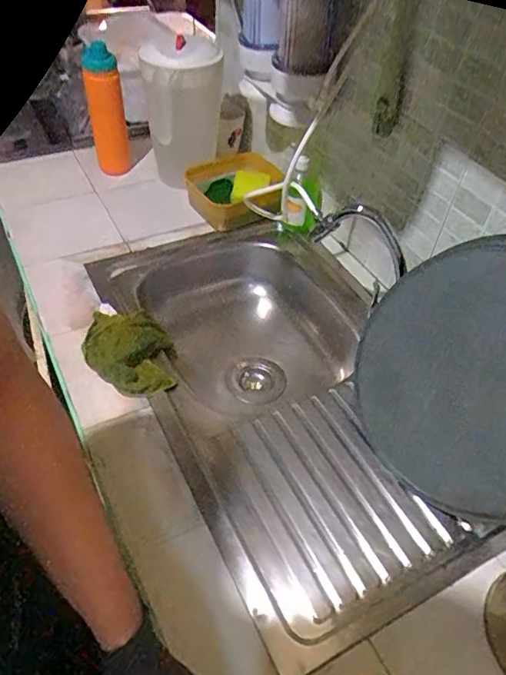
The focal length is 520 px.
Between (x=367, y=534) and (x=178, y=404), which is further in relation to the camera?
(x=178, y=404)

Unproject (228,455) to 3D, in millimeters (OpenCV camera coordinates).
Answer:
(-34, 166, 726)

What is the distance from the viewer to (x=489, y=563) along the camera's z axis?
2.070 ft

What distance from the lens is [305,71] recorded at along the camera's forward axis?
0.83 meters

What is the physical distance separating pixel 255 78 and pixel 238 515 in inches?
29.07

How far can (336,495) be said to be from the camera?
2.284 ft

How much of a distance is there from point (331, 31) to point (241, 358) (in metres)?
0.58

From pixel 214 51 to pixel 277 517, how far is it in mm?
934

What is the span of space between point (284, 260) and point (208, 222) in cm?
20.0

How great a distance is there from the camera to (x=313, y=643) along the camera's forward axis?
1.868 ft

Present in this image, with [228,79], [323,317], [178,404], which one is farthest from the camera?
[228,79]

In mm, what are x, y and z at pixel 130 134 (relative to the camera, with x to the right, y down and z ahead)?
(-279, -463, 1178)

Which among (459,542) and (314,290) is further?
(314,290)

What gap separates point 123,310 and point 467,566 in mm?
641

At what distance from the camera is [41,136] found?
137.7cm

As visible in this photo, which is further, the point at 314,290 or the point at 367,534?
the point at 314,290

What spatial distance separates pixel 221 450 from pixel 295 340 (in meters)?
0.36

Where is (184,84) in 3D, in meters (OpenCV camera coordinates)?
(-0.134, -0.493, 1.006)

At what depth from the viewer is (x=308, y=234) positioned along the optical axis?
1.00 m

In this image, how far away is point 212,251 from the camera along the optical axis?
1.14 m

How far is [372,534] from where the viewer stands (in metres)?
0.66

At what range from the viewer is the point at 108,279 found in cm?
95.3

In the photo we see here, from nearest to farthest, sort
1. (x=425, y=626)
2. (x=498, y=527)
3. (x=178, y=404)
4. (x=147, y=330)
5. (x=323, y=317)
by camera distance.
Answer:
(x=425, y=626) < (x=498, y=527) < (x=178, y=404) < (x=147, y=330) < (x=323, y=317)
